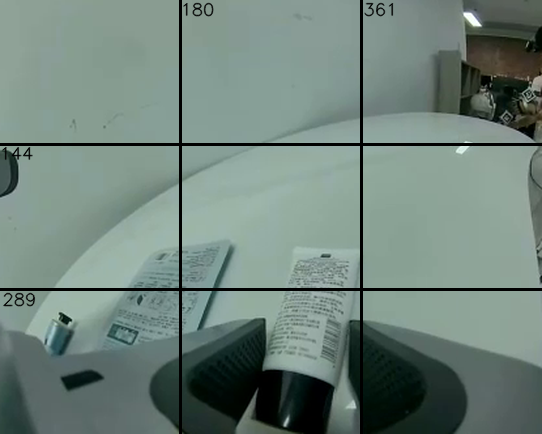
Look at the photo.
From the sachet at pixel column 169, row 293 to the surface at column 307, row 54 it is 0.626 m.
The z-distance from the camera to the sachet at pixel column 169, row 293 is 0.168 m.
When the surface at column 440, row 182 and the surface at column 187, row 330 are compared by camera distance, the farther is the surface at column 440, row 182.
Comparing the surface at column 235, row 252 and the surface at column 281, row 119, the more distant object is the surface at column 281, row 119.
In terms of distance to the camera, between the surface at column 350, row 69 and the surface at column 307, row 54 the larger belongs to the surface at column 350, row 69.
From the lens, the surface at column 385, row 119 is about 0.491 m away.
